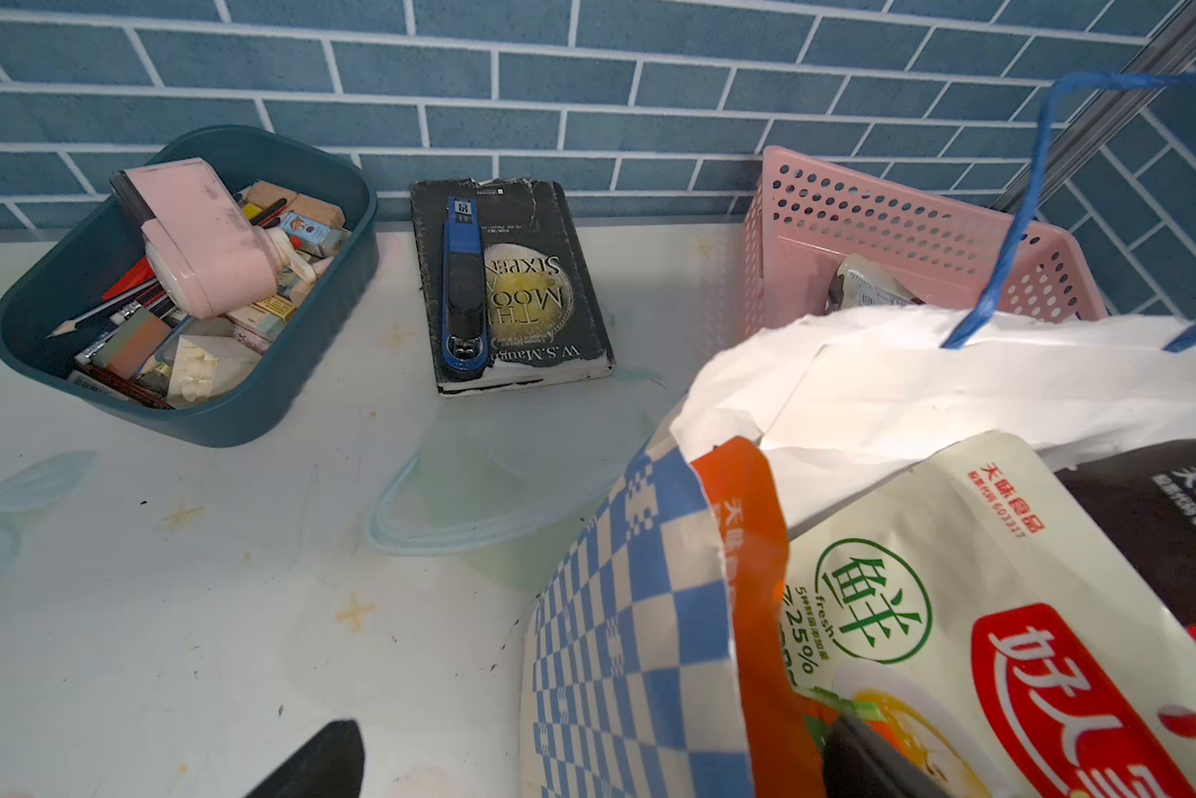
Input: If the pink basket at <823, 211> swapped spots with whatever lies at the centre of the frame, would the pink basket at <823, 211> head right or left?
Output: Left
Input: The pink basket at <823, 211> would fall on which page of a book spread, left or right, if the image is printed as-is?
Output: Right
